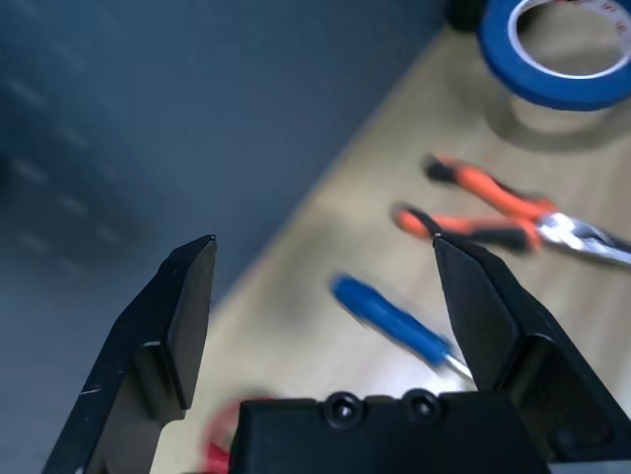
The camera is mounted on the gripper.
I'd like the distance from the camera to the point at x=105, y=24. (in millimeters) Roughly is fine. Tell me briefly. 160 mm.
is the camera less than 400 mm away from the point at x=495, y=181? yes
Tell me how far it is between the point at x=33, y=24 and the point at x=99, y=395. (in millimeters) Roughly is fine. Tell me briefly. 147 mm
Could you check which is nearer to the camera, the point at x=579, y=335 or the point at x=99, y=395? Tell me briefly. The point at x=99, y=395.
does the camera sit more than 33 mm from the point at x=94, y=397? yes
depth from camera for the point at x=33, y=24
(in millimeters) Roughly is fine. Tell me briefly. Somewhere near 143 mm.
